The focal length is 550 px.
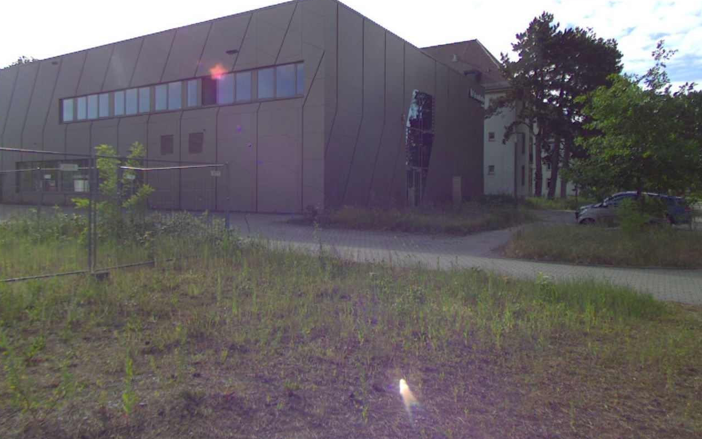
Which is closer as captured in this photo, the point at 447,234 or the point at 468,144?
the point at 447,234

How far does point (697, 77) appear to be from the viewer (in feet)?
54.1

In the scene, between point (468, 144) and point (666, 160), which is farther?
point (468, 144)

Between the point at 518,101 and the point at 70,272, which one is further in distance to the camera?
the point at 518,101

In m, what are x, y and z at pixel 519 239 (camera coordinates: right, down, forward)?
(3.83, 0.43, 13.37)

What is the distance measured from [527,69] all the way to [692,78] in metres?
40.1

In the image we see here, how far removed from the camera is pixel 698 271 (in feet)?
37.9

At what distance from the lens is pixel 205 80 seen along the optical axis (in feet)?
103

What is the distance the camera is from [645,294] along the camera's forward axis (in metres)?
7.94

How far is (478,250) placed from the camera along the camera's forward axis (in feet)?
44.7

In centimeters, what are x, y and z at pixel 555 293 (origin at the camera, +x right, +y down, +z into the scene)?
(280, 98, 817)

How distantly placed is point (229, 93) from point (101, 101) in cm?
1127

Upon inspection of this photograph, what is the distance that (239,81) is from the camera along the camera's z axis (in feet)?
104

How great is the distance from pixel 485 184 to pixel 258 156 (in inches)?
1076

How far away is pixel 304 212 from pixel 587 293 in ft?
61.4

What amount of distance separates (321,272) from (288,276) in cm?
57

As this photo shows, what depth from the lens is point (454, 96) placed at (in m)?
41.3

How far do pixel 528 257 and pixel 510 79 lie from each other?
155 ft

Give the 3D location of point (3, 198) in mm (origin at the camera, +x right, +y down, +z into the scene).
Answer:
(-26296, -1462, 38719)

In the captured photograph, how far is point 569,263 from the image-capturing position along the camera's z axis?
38.8ft

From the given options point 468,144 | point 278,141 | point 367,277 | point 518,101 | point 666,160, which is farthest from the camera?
point 518,101

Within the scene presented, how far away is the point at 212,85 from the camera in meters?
33.1

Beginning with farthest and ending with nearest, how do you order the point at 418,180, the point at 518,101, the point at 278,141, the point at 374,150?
the point at 518,101
the point at 418,180
the point at 374,150
the point at 278,141
